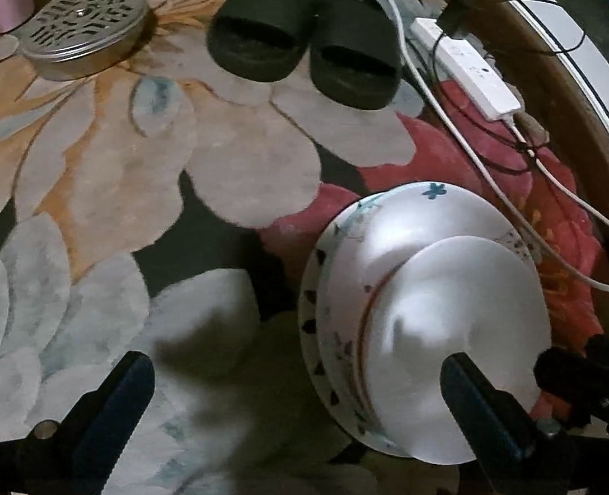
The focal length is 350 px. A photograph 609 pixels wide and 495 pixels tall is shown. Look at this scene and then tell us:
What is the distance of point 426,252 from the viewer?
0.488 feet

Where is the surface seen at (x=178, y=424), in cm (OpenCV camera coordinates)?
(-8.0, 11.2, 18.9)

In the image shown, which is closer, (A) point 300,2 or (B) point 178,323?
(B) point 178,323

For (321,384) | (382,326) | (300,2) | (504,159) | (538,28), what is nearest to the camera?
(382,326)

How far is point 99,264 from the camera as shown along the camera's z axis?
0.207m

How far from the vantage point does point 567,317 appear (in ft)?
1.051

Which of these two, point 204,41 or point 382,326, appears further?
point 204,41

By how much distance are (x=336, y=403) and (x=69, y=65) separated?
1.144 feet

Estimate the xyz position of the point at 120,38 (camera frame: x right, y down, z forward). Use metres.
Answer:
(-0.166, -0.192, 0.240)

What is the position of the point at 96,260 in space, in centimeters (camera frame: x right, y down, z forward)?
(-14.3, 0.8, 20.7)

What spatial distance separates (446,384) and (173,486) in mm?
184

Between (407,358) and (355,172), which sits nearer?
(407,358)

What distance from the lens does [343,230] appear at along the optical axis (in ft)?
0.671

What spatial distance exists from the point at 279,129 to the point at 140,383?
0.240 m

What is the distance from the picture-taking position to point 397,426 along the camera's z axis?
0.439 feet

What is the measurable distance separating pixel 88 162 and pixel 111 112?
0.053 metres

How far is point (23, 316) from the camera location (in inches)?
6.96

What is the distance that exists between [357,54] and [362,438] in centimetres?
32.6

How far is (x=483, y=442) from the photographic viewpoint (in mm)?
74

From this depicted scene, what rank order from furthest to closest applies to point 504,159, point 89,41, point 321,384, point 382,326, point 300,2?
point 504,159
point 300,2
point 89,41
point 321,384
point 382,326

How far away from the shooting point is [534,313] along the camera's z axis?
0.517 ft

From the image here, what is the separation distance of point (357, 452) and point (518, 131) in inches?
17.38

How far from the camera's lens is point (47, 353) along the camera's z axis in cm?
17.6
